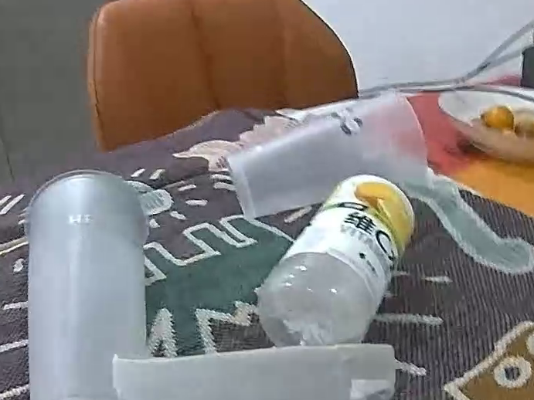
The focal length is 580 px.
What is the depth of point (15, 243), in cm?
45.6
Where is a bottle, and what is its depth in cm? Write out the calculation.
Pixel: (322, 296)
Edge pixels: (298, 237), (381, 299)
Size in the image = √((381 − 298)² + (299 − 237)²) = 104 px
Actual size ≈ 5.8 cm
Depth = focal length × actual size / size in the image = 580 × 5.8 / 104 = 32.3 cm
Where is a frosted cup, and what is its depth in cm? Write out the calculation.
Pixel: (86, 219)
Edge pixels: (28, 303), (144, 302)
Size in the image = √((144 − 28)² + (303 − 302)²) = 116 px
Actual size ≈ 6.3 cm
Depth = focal length × actual size / size in the image = 580 × 6.3 / 116 = 31.5 cm
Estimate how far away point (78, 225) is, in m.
0.325
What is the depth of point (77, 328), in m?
0.266
